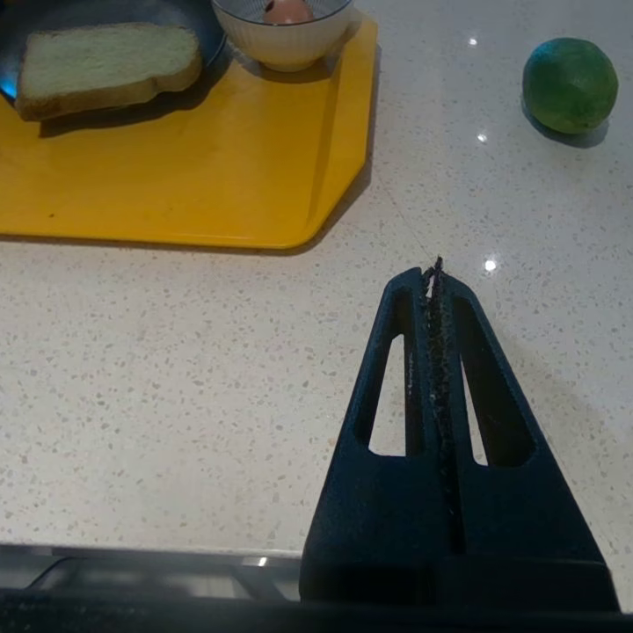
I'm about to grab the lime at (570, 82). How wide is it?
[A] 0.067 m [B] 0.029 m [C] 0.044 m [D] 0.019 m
[A]
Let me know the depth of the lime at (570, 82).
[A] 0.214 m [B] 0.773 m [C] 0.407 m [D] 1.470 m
[C]
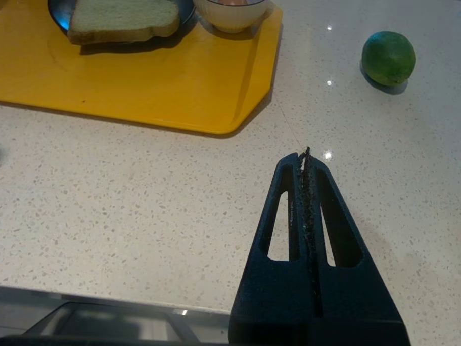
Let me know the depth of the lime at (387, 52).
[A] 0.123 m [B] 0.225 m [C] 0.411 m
[C]
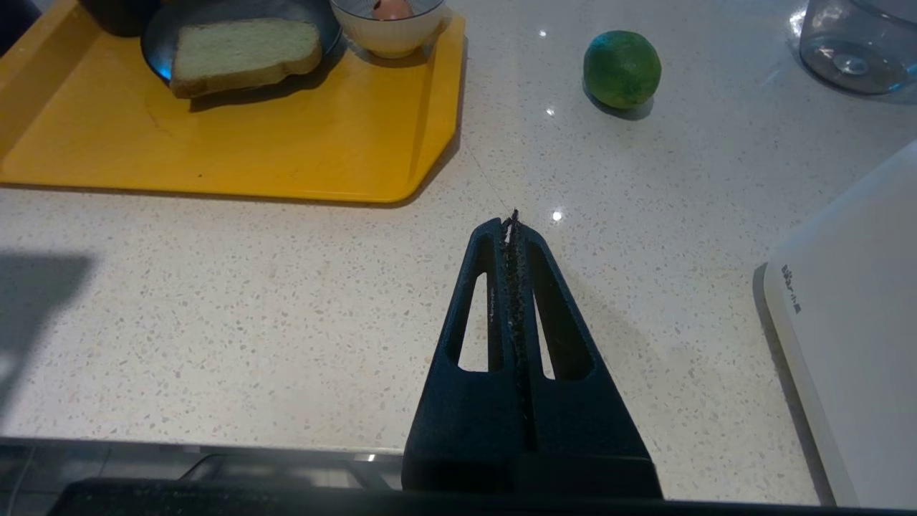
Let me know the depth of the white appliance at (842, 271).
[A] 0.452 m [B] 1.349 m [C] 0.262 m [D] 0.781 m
[C]
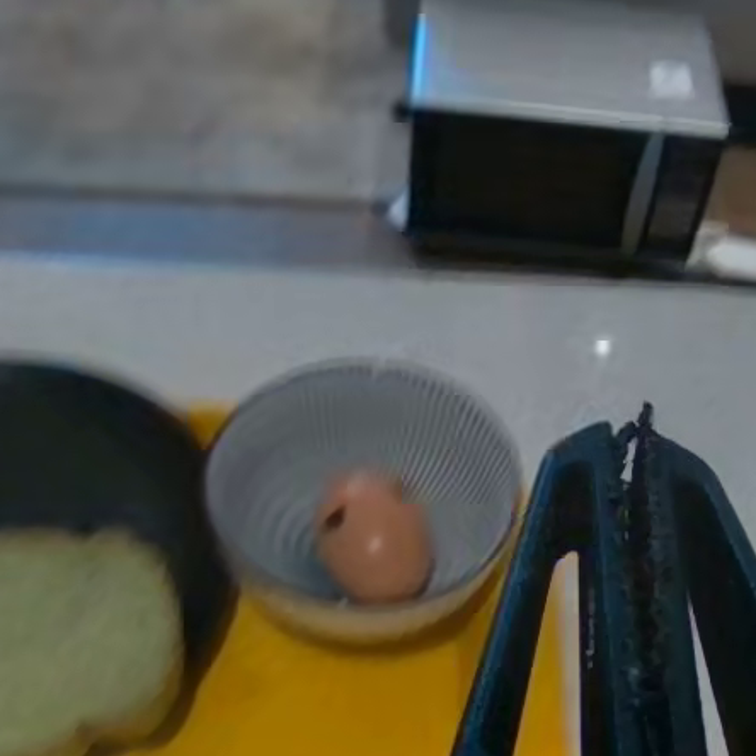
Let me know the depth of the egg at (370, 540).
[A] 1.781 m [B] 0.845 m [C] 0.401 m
[C]
